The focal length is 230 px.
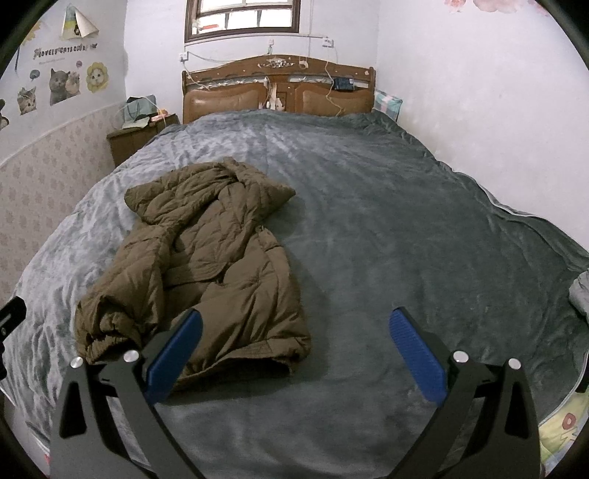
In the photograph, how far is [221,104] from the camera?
1629 millimetres

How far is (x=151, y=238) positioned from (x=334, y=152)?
90.8 centimetres

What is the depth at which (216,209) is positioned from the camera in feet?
1.824

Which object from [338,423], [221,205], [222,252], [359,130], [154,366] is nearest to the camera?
[154,366]

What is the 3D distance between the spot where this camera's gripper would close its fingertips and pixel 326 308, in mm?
272

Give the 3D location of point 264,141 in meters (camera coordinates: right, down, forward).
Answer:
(-0.151, -0.547, 1.118)

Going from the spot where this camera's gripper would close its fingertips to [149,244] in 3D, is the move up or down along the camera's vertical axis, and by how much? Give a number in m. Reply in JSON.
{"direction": "up", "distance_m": 0.035}

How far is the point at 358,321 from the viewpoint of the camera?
361mm

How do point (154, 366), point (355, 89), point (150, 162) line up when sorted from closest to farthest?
1. point (154, 366)
2. point (150, 162)
3. point (355, 89)

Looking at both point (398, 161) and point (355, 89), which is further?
point (355, 89)

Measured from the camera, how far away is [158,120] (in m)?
1.493

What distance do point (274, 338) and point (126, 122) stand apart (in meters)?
2.411

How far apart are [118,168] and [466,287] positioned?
59.27 inches

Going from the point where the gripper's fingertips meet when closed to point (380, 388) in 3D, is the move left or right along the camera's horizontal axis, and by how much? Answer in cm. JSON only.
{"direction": "right", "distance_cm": 12.5}

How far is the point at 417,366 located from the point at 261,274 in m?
0.290

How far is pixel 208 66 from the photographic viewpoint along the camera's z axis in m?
1.499

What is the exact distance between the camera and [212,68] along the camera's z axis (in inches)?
59.73

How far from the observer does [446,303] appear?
1.225 ft

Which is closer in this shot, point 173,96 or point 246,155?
point 246,155

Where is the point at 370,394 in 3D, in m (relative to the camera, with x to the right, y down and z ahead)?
(0.109, 0.213, 0.255)

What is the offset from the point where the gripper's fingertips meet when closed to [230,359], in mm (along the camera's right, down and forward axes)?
(-75, 98, 104)

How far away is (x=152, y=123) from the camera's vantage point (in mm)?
1438

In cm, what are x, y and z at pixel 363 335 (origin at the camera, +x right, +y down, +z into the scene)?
(11.5, 15.0, 33.7)

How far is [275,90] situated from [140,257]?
194.4cm

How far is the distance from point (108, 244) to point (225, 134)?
1.017m

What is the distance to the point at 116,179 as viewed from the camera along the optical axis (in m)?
0.755

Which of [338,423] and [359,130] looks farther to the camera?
[359,130]
